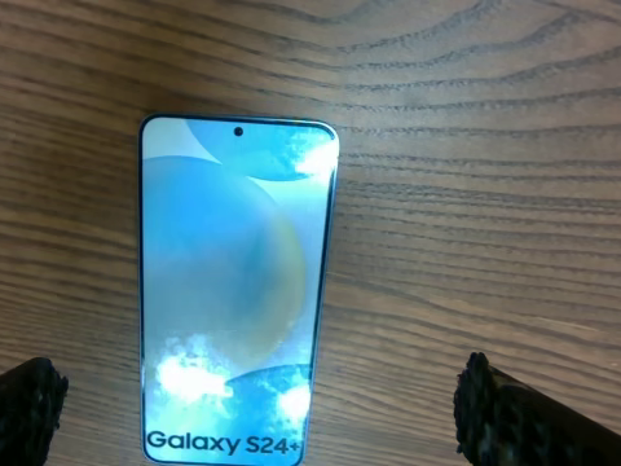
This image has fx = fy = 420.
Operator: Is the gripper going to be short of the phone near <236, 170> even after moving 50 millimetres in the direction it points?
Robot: yes
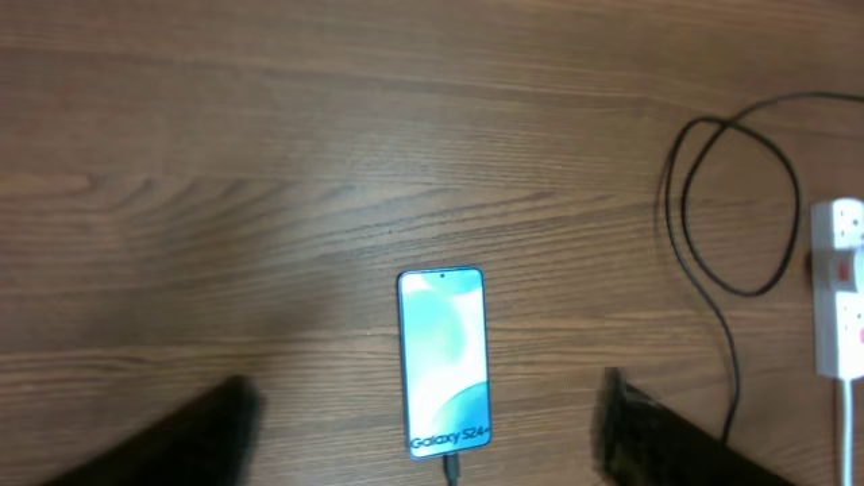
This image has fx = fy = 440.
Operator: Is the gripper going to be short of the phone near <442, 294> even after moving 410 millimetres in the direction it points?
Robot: no
